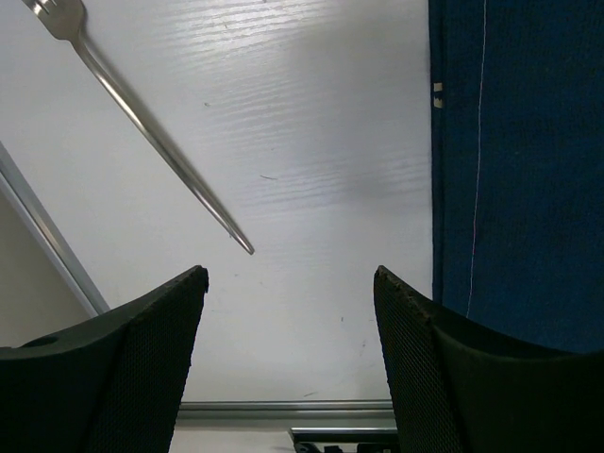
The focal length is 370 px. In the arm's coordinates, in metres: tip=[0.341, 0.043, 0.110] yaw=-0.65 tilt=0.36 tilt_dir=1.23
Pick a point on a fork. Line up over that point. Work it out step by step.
Fork: pixel (61, 16)
Spot straight below the gripper: (311, 177)
Offset right in the image ≈ -0.134 m
Offset up in the image ≈ 0.089 m
Image right, in the arm's axes = (cos(yaw), sin(yaw)) = (cos(-0.65), sin(-0.65)) = (0.796, -0.605)
Image up, in the arm's axes = (-sin(yaw), cos(yaw)) = (0.605, 0.796)
Move = offset right * image right + offset up * image up = -0.134 * (0.796, -0.605) + 0.089 * (0.605, 0.796) = (-0.053, 0.152) m
Goal = tip + move = (0.341, 0.043) + (-0.053, 0.152) = (0.288, 0.195) m
Distance to move = sqrt((-0.053)^2 + 0.152^2) = 0.161 m
Lined up already (within 0.02 m)? 0.161 >= 0.02, so no
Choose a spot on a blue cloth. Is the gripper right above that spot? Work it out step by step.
Blue cloth: pixel (538, 292)
Spot straight below the gripper: (311, 177)
Offset right in the image ≈ 0.159 m
Offset up in the image ≈ -0.076 m
Image right, in the arm's axes = (cos(yaw), sin(yaw)) = (cos(-0.65), sin(-0.65)) = (0.796, -0.605)
Image up, in the arm's axes = (-sin(yaw), cos(yaw)) = (0.605, 0.796)
Move = offset right * image right + offset up * image up = 0.159 * (0.796, -0.605) + (-0.076) * (0.605, 0.796) = (0.081, -0.157) m
Goal = tip + move = (0.341, 0.043) + (0.081, -0.157) = (0.422, -0.114) m
Distance to move = sqrt(0.081^2 + (-0.157)^2) = 0.177 m
Lined up (within 0.02 m)? 0.177 >= 0.02, so no
